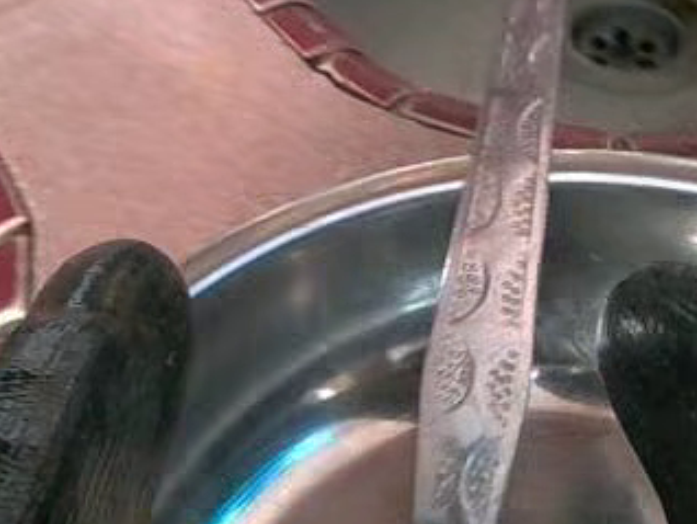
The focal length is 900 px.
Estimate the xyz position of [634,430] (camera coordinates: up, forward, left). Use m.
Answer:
(-0.020, 0.105, -0.034)

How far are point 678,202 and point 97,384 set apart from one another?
0.268ft

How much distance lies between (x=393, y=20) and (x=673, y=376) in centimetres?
34.2

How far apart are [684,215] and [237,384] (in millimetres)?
66

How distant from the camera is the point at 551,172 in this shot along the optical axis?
0.393 ft

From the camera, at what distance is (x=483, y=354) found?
0.107m

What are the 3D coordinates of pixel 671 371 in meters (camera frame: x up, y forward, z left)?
(-0.011, 0.094, -0.034)

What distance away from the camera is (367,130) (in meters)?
0.161

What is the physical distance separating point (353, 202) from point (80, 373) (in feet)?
0.182

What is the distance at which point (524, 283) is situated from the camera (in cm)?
10.9

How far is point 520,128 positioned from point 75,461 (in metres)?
0.078

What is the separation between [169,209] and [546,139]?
2.72 inches

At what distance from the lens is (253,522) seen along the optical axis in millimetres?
125

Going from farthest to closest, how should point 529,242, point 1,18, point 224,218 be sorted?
point 1,18
point 224,218
point 529,242

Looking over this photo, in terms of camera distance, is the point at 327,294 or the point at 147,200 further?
the point at 147,200

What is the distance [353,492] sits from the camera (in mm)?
127

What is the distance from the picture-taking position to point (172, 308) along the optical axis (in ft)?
0.334

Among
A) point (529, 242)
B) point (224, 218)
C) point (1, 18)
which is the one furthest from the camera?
point (1, 18)

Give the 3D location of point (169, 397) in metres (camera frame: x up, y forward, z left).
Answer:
(-0.016, 0.102, 0.021)

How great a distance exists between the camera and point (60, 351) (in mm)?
75

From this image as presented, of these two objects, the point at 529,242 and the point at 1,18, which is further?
the point at 1,18

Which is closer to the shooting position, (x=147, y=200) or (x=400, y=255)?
(x=400, y=255)

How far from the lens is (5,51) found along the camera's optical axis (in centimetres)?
18.6
